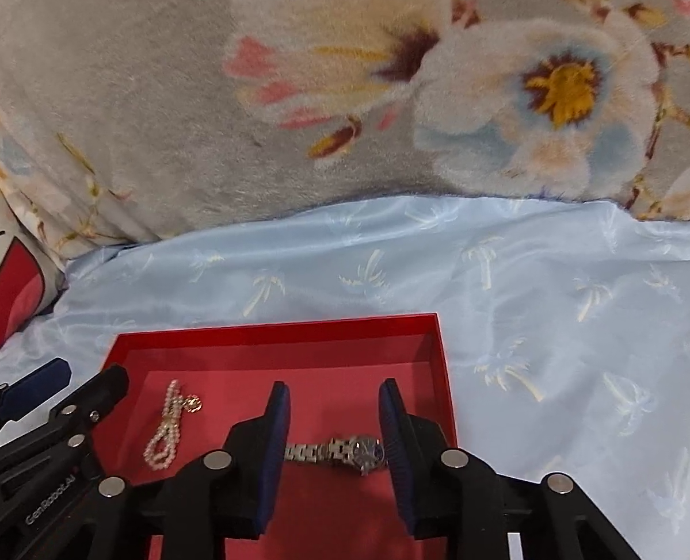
- What is the depth value of the spot at column 200, row 472?
(a) 6.6 centimeters (b) 12.8 centimeters
- (a) 6.6 centimeters
- does the silver wristwatch at pixel column 343, row 451 sit further than 40 centimeters away from the lens
(a) No (b) Yes
- (a) No
- How far is the spot at column 38, row 312 from me, looking through this camera?
(a) 41.5 centimeters (b) 21.8 centimeters (c) 79.0 centimeters (d) 11.5 centimeters
- (a) 41.5 centimeters
